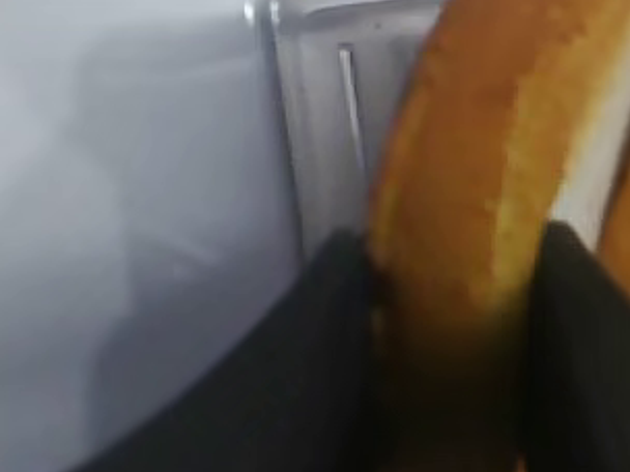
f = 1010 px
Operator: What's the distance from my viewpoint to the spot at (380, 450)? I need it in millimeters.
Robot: Looks like 116 mm.
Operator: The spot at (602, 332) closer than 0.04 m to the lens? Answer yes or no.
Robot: no
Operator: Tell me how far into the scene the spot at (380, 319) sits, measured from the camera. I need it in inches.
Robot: Roughly 4 in from the viewpoint.
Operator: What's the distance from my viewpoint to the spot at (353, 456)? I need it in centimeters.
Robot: Maybe 10 cm.
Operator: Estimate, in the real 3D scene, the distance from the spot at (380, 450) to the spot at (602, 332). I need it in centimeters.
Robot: 3 cm
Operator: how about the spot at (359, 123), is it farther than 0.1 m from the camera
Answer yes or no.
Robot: yes
